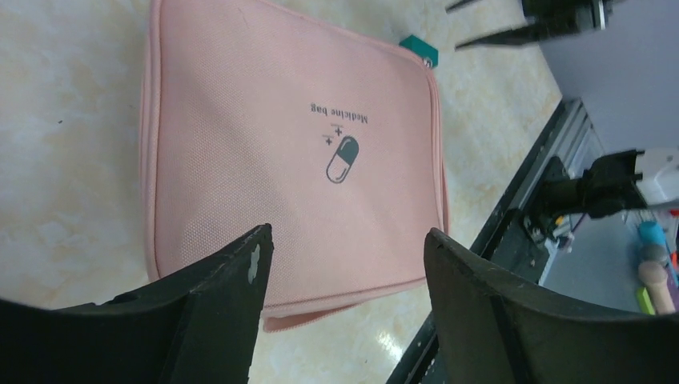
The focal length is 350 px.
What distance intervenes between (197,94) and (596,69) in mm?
823

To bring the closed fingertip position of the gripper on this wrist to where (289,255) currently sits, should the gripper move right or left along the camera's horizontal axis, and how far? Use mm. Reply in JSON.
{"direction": "left", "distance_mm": 37}

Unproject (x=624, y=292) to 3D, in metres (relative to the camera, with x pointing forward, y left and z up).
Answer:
(0.752, -0.614, -0.221)

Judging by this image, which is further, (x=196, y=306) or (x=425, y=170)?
(x=425, y=170)

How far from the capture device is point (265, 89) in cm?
23.1

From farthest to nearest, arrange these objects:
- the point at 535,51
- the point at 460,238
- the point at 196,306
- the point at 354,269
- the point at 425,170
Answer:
1. the point at 535,51
2. the point at 460,238
3. the point at 425,170
4. the point at 354,269
5. the point at 196,306

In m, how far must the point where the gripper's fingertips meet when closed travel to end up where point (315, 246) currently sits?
0.095

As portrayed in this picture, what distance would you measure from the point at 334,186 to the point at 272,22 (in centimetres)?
12.6

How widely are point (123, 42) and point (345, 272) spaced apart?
0.841 feet

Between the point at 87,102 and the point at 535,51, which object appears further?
the point at 535,51

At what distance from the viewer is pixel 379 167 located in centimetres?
28.2

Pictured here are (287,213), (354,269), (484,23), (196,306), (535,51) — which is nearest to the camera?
(196,306)

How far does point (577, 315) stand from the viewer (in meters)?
0.057

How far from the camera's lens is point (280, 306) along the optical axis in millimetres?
222

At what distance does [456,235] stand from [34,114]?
1.498 feet

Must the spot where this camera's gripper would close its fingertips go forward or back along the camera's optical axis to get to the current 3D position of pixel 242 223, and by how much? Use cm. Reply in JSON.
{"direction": "forward", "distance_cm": 6.4}

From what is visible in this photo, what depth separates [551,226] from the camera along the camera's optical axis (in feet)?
1.968

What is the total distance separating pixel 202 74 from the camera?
0.688ft

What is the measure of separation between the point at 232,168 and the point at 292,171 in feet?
0.132

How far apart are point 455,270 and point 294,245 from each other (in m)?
0.144

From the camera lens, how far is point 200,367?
0.256ft

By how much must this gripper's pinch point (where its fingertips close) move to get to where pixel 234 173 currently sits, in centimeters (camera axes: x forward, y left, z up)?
(6.4, 6.8, 3.1)

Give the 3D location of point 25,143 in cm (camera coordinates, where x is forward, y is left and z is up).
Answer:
(23.6, 22.1, 3.3)

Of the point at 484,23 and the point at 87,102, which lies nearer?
the point at 87,102

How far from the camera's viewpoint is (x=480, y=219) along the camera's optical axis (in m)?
0.514

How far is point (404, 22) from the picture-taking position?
47.7cm

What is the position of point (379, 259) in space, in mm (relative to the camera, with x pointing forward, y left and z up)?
(272, -27, -53)
